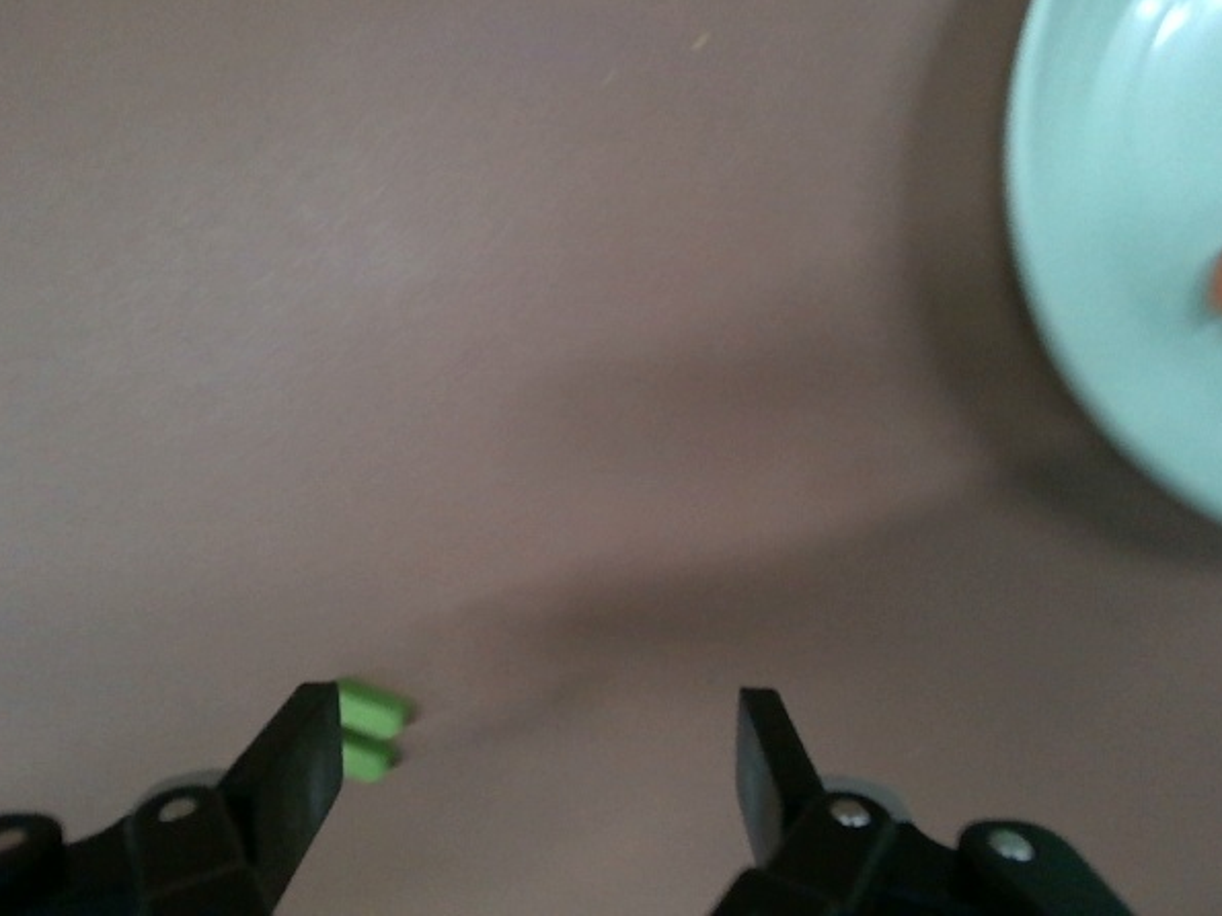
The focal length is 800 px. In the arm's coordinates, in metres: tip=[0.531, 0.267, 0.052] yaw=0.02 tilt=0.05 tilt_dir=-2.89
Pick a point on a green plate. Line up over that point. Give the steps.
Green plate: pixel (1128, 124)
Spot straight below the gripper: (566, 615)
Offset right in the image ≈ 0.138 m
Offset up in the image ≈ 0.126 m
Image right, in the arm's axes = (cos(yaw), sin(yaw)) = (cos(0.02), sin(0.02)) = (1.000, 0.020)
Image up, in the arm's axes = (-sin(yaw), cos(yaw)) = (-0.020, 1.000)
Move = offset right × image right + offset up × image up = 0.138 × (1.000, 0.020) + 0.126 × (-0.020, 1.000) = (0.135, 0.129) m
Goal = tip + move = (0.531, 0.267) + (0.135, 0.129) = (0.666, 0.396) m
Length of the move = √(0.135² + 0.129²) = 0.187 m
Lined up to begin with (within 0.02 m)? 0.187 ≥ 0.02, so no
